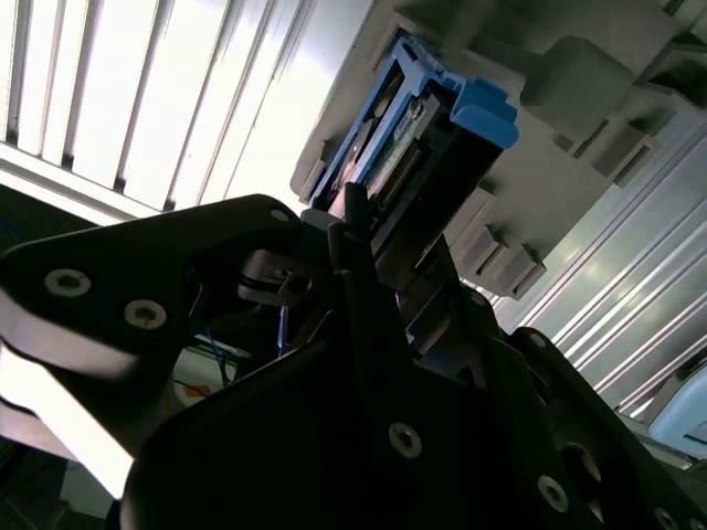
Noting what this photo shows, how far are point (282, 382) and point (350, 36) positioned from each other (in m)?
0.261

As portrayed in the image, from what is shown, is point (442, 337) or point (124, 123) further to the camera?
point (124, 123)

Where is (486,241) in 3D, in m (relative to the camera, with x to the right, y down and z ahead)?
(0.100, -0.016, 0.327)

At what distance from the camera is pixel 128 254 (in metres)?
0.079

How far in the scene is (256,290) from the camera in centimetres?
11.0

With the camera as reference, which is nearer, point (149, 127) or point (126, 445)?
point (126, 445)

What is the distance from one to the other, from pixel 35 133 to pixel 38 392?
1.082 ft

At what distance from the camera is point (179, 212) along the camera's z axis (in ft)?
0.316

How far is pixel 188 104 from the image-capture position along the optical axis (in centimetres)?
30.4

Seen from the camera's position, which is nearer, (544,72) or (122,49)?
(544,72)

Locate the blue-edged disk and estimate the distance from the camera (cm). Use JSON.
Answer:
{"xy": [442, 123], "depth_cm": 12.4}

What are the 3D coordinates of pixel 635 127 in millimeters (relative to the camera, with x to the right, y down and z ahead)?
(190, -91, 290)

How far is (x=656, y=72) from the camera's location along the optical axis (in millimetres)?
270

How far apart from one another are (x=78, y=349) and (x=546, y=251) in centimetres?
34.6

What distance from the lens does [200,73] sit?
29.3cm

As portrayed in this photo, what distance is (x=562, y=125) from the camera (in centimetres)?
16.2

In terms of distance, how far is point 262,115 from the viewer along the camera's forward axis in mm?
306

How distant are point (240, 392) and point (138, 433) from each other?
0.61 inches
